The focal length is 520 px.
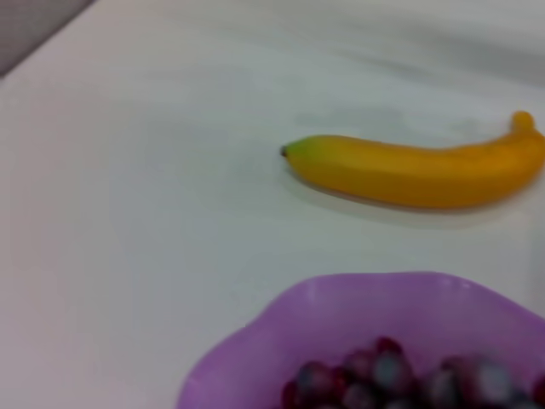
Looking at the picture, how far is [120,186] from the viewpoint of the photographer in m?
0.434

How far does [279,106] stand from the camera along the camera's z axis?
19.39 inches

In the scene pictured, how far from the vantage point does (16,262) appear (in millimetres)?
379

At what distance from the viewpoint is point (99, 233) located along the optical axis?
0.403 metres

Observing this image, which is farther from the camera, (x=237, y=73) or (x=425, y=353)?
(x=237, y=73)

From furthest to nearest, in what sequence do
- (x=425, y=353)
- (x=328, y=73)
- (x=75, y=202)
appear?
(x=328, y=73)
(x=75, y=202)
(x=425, y=353)

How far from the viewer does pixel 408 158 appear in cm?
39.0

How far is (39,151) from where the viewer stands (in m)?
0.461

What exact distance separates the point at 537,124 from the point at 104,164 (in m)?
0.382

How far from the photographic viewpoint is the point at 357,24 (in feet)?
1.874

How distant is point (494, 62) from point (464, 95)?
61 millimetres

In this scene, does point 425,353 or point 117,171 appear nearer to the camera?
point 425,353

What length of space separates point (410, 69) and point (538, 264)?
236 millimetres

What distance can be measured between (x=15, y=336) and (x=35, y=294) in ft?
0.105

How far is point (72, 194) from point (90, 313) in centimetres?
11.5

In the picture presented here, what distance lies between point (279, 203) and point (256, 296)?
0.086 m

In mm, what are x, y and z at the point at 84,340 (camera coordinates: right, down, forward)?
(-120, 88, 345)

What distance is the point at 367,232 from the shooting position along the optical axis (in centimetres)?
39.5

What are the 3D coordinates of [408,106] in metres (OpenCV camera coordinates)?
(0.131, -0.093, 0.485)

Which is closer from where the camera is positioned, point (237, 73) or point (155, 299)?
point (155, 299)

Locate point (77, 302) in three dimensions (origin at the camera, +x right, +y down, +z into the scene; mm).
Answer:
(-132, 66, 363)

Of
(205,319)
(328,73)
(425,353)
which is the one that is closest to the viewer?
(425,353)

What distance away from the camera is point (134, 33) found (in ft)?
1.901
